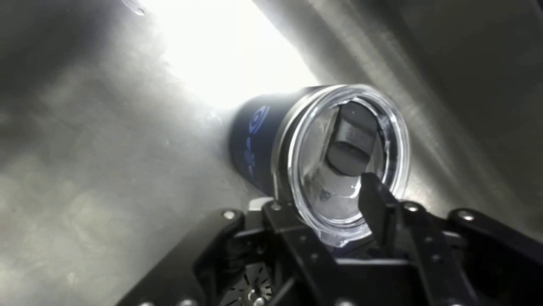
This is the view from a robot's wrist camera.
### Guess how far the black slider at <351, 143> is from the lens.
approximately 172 millimeters

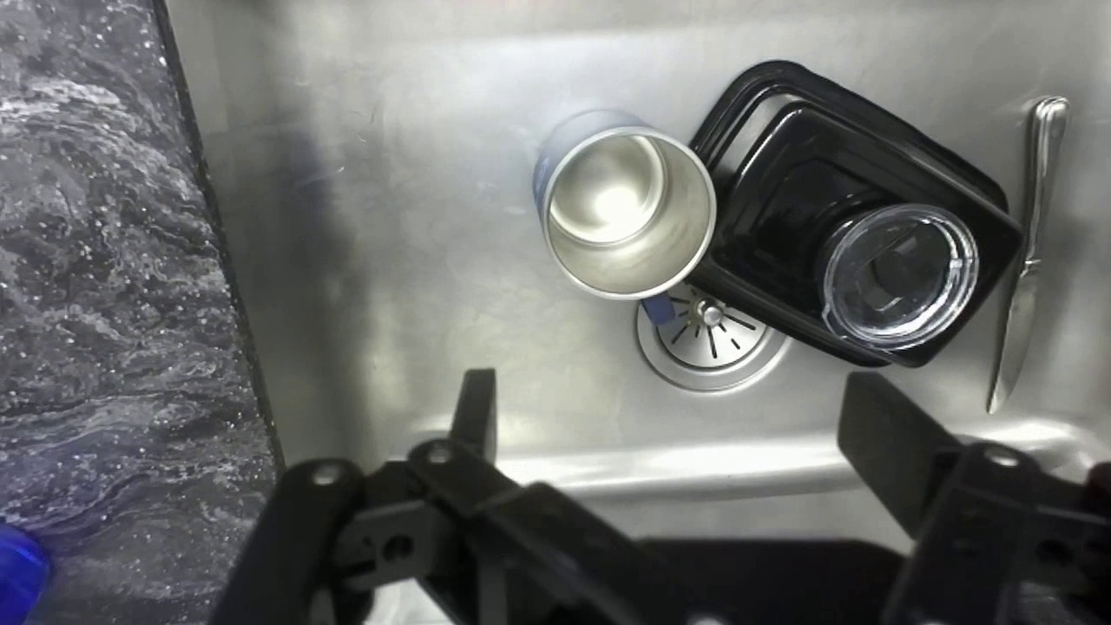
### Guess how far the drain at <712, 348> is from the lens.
approximately 468 millimeters

